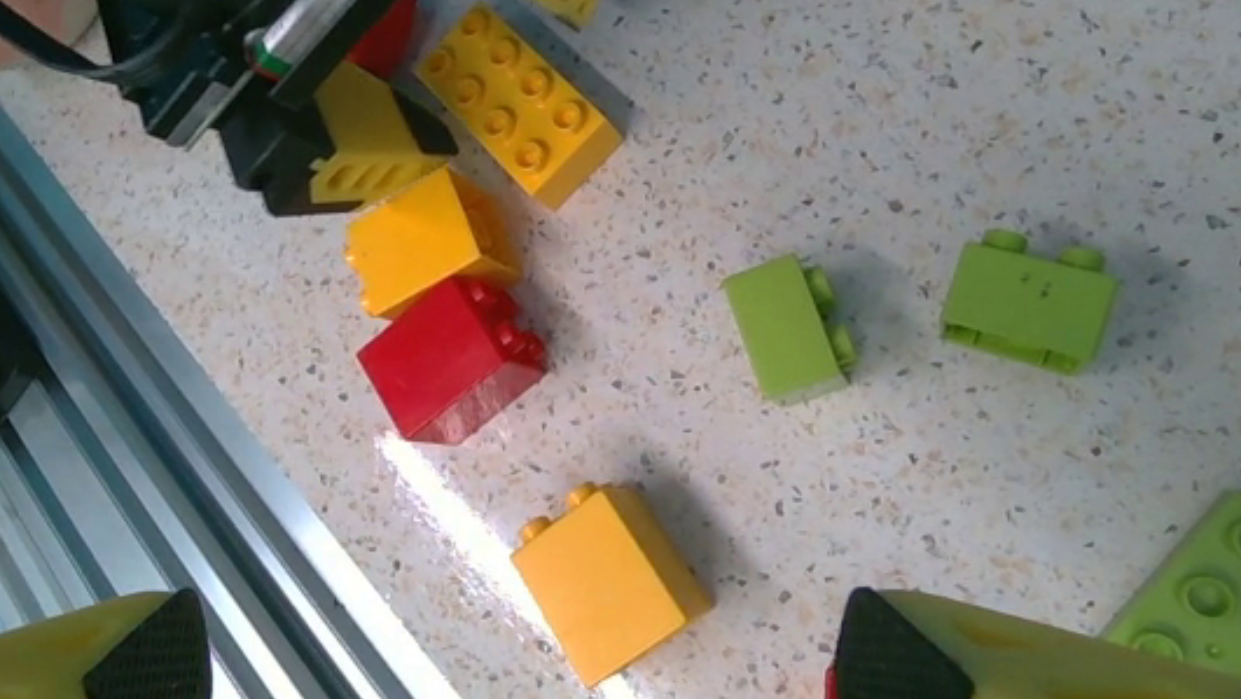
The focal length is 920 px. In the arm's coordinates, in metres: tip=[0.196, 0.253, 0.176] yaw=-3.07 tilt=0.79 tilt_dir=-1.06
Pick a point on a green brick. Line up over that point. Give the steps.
Green brick: at (1193, 608)
Spot straight below the gripper: (773, 562)
Error right in the image ~ 0.089 m
Error up in the image ~ -0.009 m
Image right, in the arm's axes = (cos(yaw), sin(yaw)) = (cos(-3.07), sin(-3.07)) = (-0.997, -0.072)
Image up, in the arm's axes = (-sin(yaw), cos(yaw)) = (0.072, -0.997)
Move = error right * image right + error up * image up = 0.089 * (-0.997, -0.072) + (-0.009) * (0.072, -0.997) = (-0.089, 0.003) m
Target = tip + move = (0.196, 0.253) + (-0.089, 0.003) = (0.107, 0.256) m
Distance to move = sqrt((-0.089)**2 + 0.003**2) = 0.089 m
Lined up already (within 0.02 m)? 0.089 >= 0.02, so no
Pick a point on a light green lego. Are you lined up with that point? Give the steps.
Light green lego: at (781, 300)
Spot straight below the gripper: (773, 562)
Error right in the image ~ 0.012 m
Error up in the image ~ 0.063 m
Image right, in the arm's axes = (cos(yaw), sin(yaw)) = (cos(-3.07), sin(-3.07)) = (-0.997, -0.072)
Image up, in the arm's axes = (-sin(yaw), cos(yaw)) = (0.072, -0.997)
Move = error right * image right + error up * image up = 0.012 * (-0.997, -0.072) + 0.063 * (0.072, -0.997) = (-0.007, -0.064) m
Target = tip + move = (0.196, 0.253) + (-0.007, -0.064) = (0.189, 0.189) m
Distance to move = sqrt((-0.007)**2 + (-0.064)**2) = 0.064 m
Lined up (within 0.02 m)? 0.064 >= 0.02, so no
